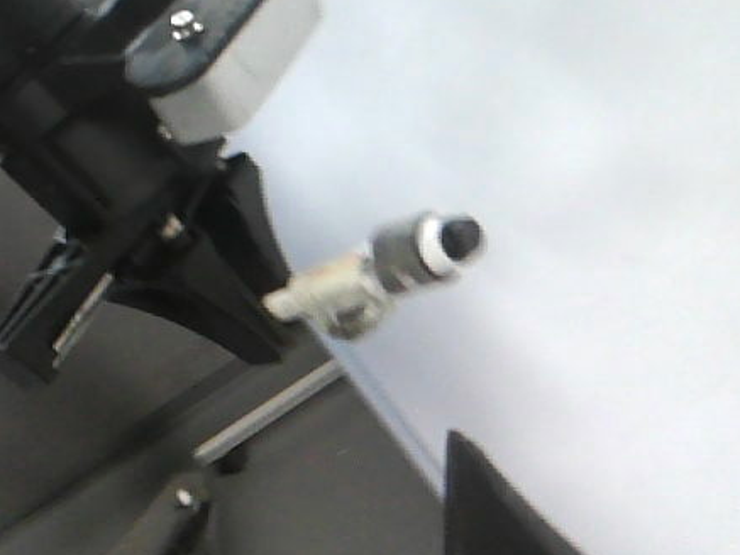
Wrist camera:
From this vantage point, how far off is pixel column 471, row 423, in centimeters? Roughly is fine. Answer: 50 cm
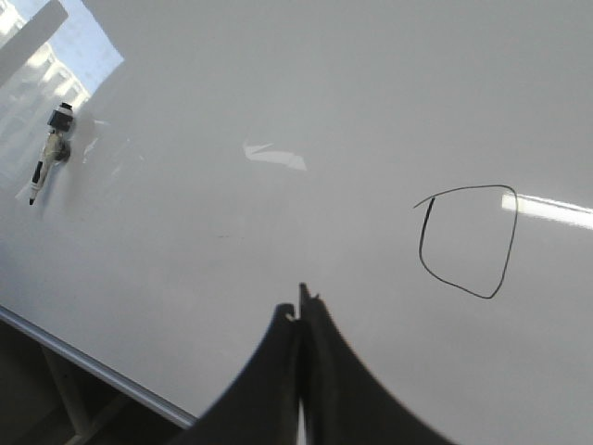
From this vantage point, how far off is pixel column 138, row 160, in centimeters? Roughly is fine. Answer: 55 cm
